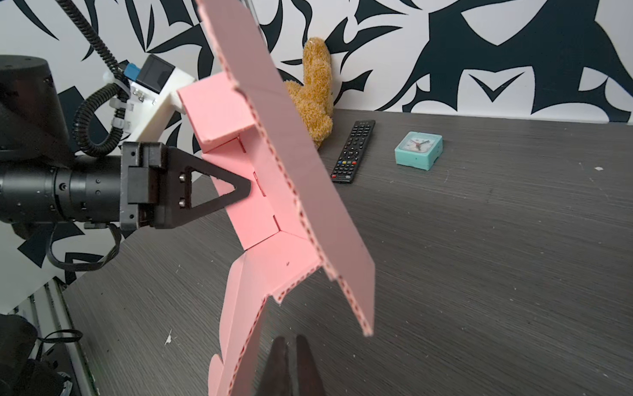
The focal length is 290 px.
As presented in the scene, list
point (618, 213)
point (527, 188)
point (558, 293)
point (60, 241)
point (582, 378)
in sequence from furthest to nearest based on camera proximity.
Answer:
point (60, 241), point (527, 188), point (618, 213), point (558, 293), point (582, 378)

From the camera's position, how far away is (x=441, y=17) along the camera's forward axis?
55.0cm

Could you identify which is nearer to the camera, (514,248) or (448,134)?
(514,248)

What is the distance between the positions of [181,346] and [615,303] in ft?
1.594

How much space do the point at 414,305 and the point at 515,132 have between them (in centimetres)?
35.1

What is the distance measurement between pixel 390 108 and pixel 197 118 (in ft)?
2.051

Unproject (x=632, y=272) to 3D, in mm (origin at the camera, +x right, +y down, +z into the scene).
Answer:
(310, 67, 320)

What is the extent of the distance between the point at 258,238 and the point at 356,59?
57.1cm

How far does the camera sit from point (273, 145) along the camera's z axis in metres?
0.084

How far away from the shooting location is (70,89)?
0.540 meters

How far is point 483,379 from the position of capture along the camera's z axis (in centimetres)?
28.7

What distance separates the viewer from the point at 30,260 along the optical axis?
21.79 inches

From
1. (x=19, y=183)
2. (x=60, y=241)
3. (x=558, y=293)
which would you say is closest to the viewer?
(x=19, y=183)

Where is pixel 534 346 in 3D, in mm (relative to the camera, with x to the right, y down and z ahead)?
(201, 129, 295)

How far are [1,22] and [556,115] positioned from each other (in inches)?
38.69

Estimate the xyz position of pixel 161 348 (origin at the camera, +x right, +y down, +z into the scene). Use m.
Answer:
(-0.219, 0.198, 0.396)

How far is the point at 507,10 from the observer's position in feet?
1.611

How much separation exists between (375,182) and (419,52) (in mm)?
292

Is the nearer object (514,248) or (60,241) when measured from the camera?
(514,248)

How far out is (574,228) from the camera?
1.207 ft

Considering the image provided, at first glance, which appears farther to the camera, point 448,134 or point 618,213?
point 448,134

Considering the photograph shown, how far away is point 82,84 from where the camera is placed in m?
0.553

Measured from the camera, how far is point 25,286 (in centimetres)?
55.8
